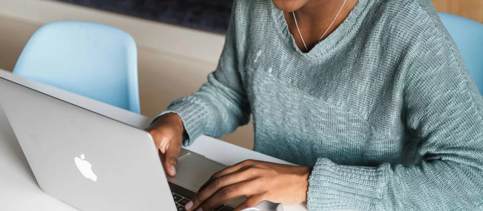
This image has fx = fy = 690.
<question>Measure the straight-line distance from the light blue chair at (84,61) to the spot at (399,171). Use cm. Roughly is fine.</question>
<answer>Around 132 cm</answer>
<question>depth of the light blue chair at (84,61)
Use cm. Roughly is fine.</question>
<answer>Around 246 cm</answer>
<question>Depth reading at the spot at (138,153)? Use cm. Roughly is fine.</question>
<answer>Around 135 cm</answer>
